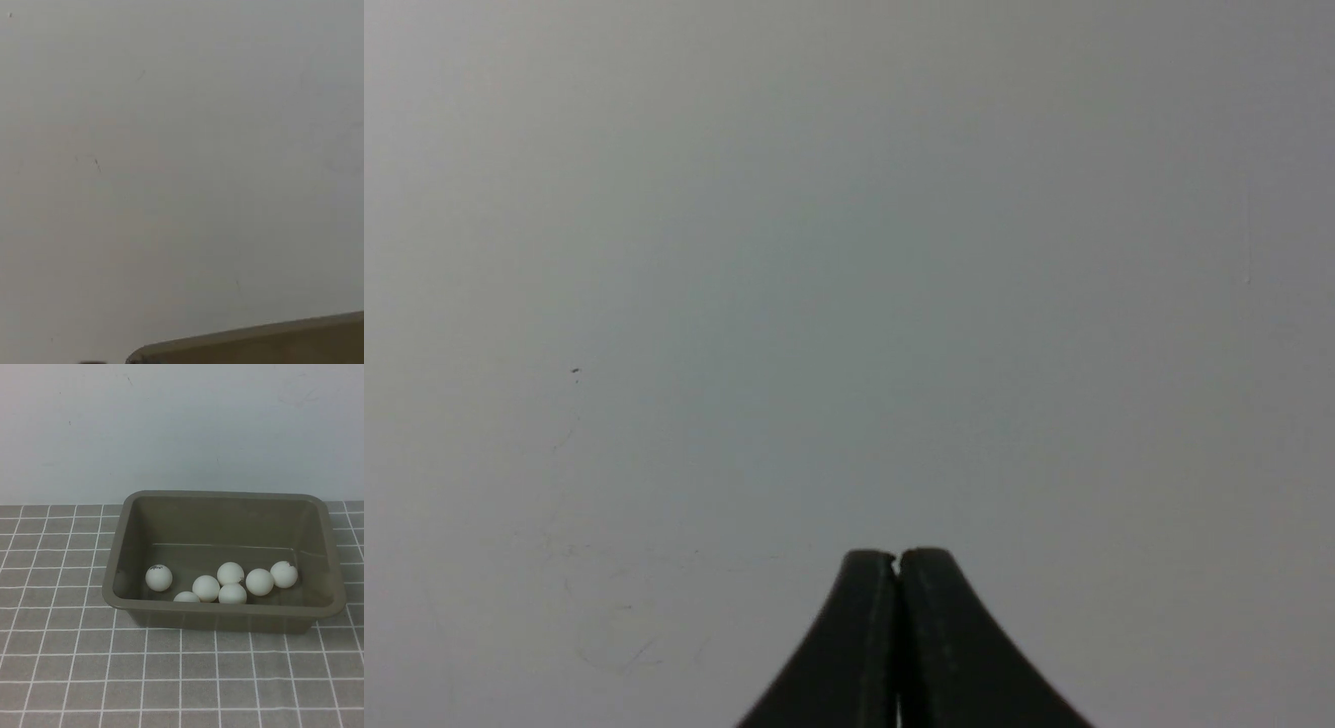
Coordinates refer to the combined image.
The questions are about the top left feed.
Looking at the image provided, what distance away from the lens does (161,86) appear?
24.84 inches

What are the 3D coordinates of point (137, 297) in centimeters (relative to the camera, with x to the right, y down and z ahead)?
(-4.0, 10.5, 69.8)

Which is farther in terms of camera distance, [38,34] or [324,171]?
[324,171]

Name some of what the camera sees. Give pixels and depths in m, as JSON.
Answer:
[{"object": "box", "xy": [293, 325], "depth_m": 0.652}]

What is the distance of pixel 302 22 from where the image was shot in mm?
656

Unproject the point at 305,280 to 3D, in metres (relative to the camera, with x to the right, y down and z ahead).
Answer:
(0.119, 0.096, 0.762)

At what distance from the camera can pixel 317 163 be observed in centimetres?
71.6

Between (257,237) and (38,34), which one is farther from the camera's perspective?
(257,237)

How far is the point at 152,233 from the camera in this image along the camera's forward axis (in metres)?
0.679

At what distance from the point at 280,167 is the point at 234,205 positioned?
5.3 centimetres

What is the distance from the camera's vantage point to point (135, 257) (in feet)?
2.235

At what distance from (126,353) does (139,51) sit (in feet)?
0.924

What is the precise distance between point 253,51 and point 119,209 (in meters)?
0.171

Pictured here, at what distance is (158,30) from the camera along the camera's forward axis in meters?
0.613

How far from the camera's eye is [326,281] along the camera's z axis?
773mm

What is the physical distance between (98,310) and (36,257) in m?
0.082

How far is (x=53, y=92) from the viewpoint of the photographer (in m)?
0.599
